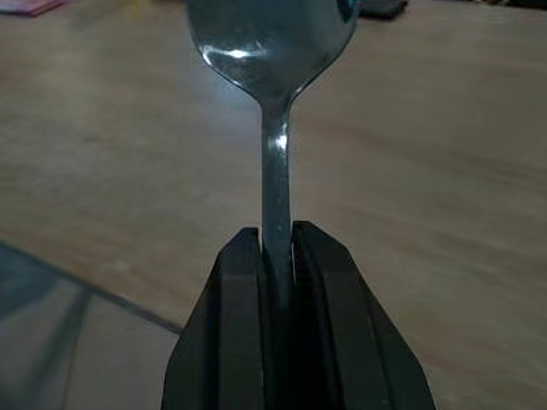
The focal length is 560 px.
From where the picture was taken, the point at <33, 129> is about sixteen inches away.
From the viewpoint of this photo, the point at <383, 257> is twelve inches away.
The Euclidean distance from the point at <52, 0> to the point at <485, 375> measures twenty-eight inches.
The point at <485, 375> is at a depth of nine inches.
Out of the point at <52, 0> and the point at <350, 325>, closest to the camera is the point at <350, 325>.
